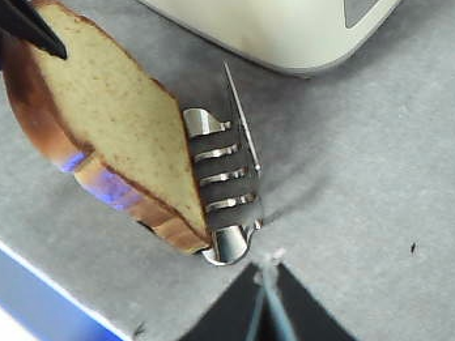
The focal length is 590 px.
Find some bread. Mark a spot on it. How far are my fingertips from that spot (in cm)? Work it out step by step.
Where the fingertips would meet: at (272, 275), depth ≈ 13.4 cm
Bread: at (103, 120), depth ≈ 27.9 cm
Ahead = object depth − fingertip depth = 27.9 − 13.4 = 14.5 cm
Right of the fingertips ≈ -8.0 cm
Down from the fingertips ≈ -4.5 cm
Total distance = √(ahead² + right² + down²) = √(14.5² + (-8.0)² + (-4.5)²) = 17.2 cm
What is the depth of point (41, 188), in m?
0.39
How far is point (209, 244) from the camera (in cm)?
34.5
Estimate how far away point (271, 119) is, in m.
0.39
